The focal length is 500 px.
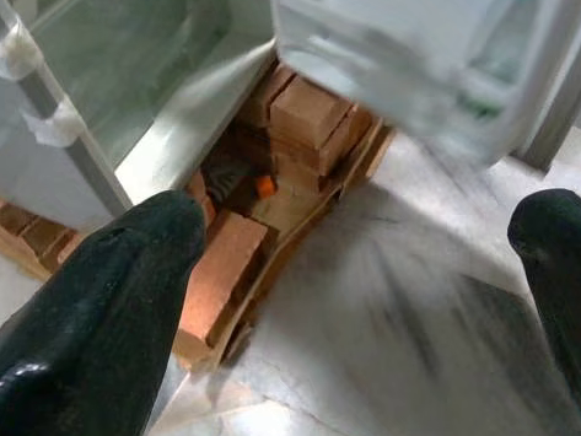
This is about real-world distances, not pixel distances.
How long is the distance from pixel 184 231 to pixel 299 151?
2.560ft

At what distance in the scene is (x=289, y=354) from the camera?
81.3 centimetres

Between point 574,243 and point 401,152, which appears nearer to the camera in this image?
point 574,243

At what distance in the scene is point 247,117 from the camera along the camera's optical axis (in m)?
0.868

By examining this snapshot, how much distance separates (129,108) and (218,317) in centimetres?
32.9

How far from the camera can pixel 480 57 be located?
0.470 m

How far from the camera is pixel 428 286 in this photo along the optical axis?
851 mm

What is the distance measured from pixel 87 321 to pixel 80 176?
0.480m

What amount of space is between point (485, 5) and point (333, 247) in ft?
1.753

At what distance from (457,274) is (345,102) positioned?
13.99 inches

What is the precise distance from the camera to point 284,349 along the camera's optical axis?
0.818 metres

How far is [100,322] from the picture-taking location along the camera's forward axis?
0.215 feet

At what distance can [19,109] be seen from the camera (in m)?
0.437

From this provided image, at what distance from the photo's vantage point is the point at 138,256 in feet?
0.248

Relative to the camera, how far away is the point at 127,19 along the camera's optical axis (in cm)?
61.7

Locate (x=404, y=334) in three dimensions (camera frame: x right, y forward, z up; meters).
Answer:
(0.186, 0.815, -0.190)

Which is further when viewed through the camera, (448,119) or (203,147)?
(203,147)

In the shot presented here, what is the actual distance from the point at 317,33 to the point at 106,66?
0.270 m

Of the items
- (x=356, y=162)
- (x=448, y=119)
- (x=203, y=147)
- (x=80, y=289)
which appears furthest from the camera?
(x=356, y=162)

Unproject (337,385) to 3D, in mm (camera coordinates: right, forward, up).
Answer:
(73, 786, -258)

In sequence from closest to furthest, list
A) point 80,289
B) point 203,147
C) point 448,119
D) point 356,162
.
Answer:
point 80,289 → point 448,119 → point 203,147 → point 356,162

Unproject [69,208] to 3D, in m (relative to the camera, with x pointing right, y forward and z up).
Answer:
(-0.256, 0.600, 0.012)

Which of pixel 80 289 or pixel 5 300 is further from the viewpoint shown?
pixel 5 300
